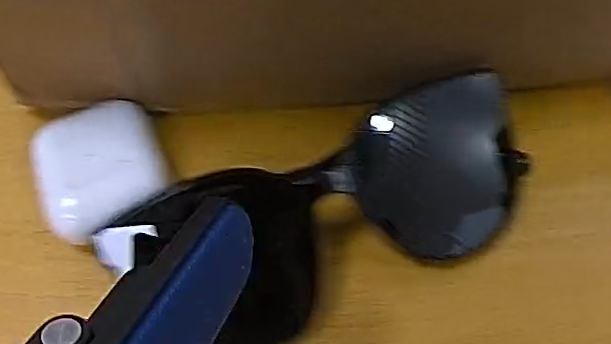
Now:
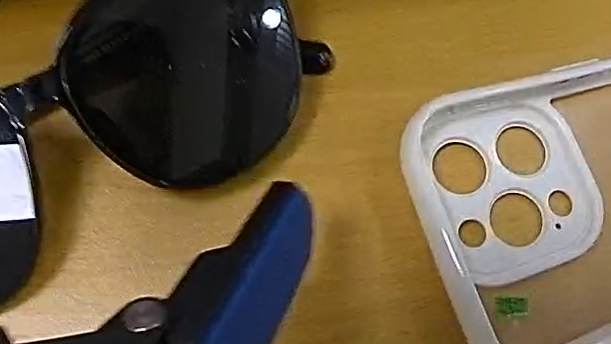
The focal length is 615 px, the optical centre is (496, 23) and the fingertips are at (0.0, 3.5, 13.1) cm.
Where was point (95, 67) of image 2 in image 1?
[377, 171]
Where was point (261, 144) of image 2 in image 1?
[494, 226]
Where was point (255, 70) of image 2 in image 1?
[490, 173]
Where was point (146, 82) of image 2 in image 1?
[418, 183]
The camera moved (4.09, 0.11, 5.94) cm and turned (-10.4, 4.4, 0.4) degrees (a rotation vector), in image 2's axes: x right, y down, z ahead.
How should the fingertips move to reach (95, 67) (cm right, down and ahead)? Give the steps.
Same point in image 1: (377, 171)
Lens distortion: too large to triangulate
Depth by eye: about 11.5 cm
Right of the camera: about -8.9 cm
Down from the camera: about 1.0 cm
Offset = (right, down, depth) - fingertips = (-8.9, 1.0, 11.5) - (0.0, 3.5, 13.1) = (-8.9, -2.5, -1.6) cm
Between the fingers? no
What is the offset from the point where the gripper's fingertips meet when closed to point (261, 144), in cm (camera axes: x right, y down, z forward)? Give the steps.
Same point in image 1: (494, 226)
Lens distortion: too large to triangulate
Depth by eye: about 13.6 cm
Right of the camera: about -5.6 cm
Down from the camera: about 2.9 cm
Offset = (right, down, depth) - fingertips = (-5.6, 2.9, 13.6) - (0.0, 3.5, 13.1) = (-5.6, -0.6, 0.5) cm
Between the fingers? no
